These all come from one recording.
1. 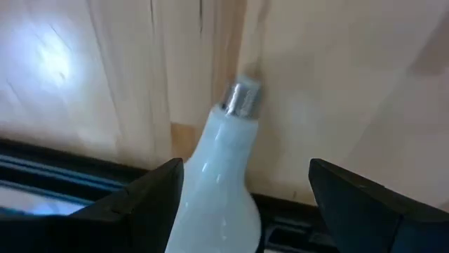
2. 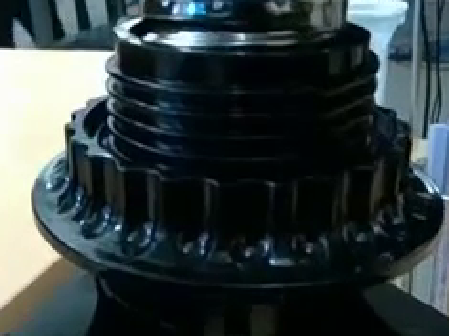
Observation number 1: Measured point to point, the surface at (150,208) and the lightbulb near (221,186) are 0.087 m apart.
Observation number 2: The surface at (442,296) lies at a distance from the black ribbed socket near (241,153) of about 0.376 m.
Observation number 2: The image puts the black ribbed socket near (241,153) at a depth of 0.077 m.
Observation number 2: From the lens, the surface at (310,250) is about 0.077 m away.
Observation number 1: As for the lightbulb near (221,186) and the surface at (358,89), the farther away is the lightbulb near (221,186).
